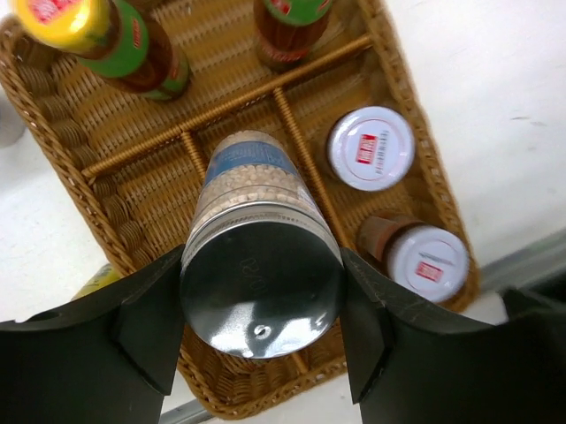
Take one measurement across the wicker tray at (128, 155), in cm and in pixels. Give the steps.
Actual size ≈ 31.2 cm
Edge pixels: (40, 145), (422, 115)
Apparent size = √((422 - 40)² + (145 - 115)²) = 383 px
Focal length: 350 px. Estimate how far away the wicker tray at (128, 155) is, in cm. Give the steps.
Depth = focal length × actual size / apparent size = 350 × 31.2 / 383 = 28.5 cm
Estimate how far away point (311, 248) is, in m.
0.110
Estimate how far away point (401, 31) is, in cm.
33.4
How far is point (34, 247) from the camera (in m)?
0.346
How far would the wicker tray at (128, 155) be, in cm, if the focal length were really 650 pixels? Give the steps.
Depth = focal length × actual size / apparent size = 650 × 31.2 / 383 = 53.0 cm
